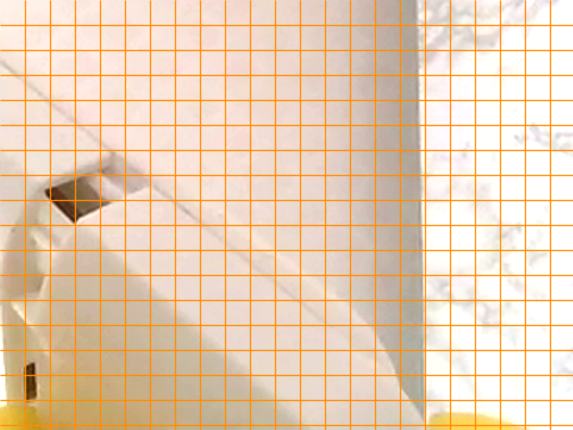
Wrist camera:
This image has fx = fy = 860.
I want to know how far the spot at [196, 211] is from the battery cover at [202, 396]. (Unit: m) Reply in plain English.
Around 0.018 m, point to point.
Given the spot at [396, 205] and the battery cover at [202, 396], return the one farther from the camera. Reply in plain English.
The spot at [396, 205] is further away.
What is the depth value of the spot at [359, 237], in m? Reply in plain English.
Roughly 0.844 m from the viewpoint.
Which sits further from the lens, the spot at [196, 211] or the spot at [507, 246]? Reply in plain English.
Farther: the spot at [507, 246]
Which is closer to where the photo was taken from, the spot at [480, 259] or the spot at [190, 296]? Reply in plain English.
The spot at [190, 296] is nearer.
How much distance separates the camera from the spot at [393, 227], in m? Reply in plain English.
Somewhere near 0.857 m.
